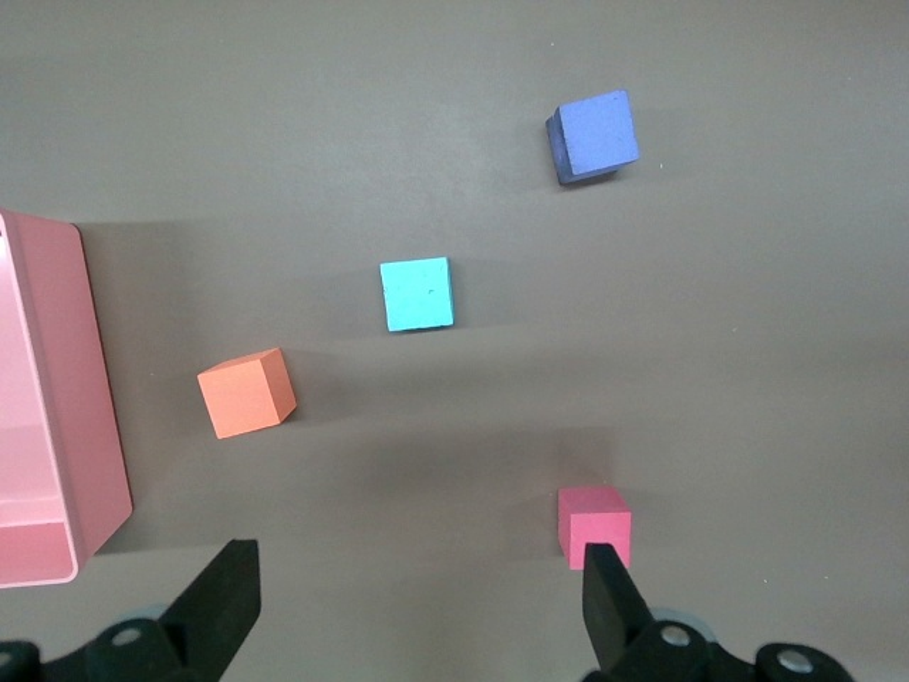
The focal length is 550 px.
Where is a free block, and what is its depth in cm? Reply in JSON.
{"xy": [594, 515], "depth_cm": 52.2}
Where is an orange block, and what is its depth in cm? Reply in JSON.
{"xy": [247, 391], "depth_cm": 49.1}
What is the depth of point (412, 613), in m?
0.600
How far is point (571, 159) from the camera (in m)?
0.464
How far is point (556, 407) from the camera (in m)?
0.564
